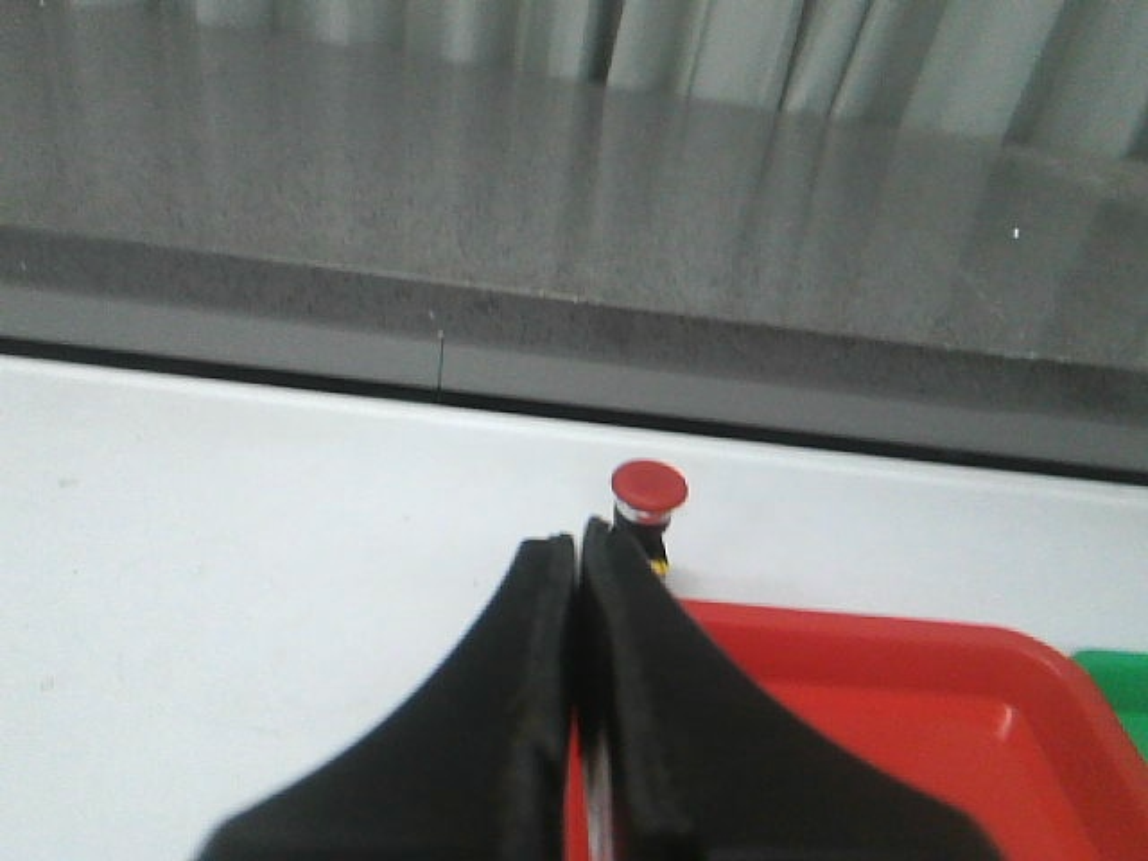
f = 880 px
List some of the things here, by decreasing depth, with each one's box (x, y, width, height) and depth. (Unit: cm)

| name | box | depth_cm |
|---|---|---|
| black bottle with red cap | [612, 459, 77, 119] | 42.9 |
| red plastic tray | [685, 601, 463, 260] | 42.8 |

